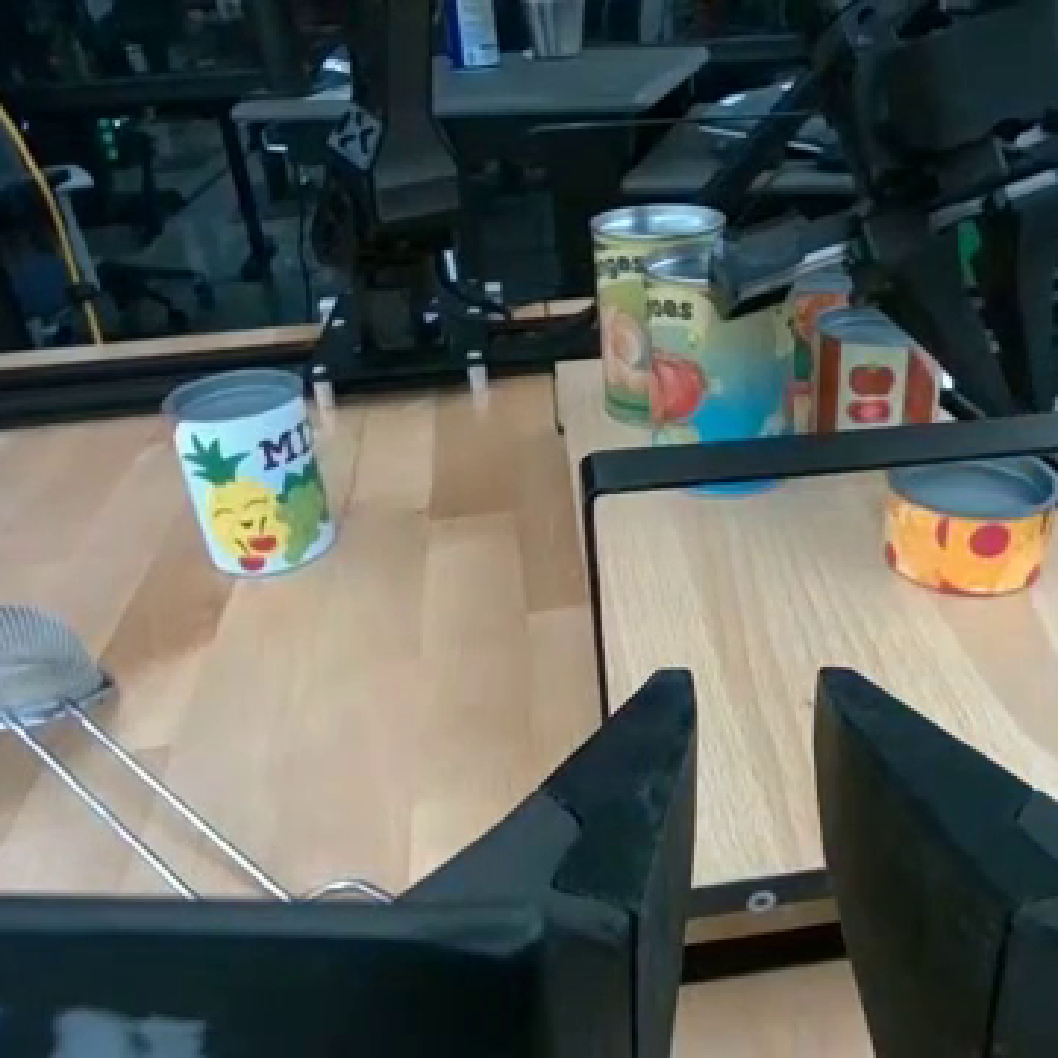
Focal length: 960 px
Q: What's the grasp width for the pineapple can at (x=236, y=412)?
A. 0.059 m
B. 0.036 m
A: A.
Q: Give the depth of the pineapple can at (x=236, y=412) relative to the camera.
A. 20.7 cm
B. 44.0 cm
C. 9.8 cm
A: B.
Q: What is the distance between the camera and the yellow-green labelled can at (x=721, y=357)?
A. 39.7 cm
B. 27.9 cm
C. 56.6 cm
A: A.
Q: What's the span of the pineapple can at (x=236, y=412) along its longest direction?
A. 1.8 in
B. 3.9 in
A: B.
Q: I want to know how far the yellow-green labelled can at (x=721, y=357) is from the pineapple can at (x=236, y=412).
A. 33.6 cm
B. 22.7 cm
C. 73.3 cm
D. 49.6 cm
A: B.
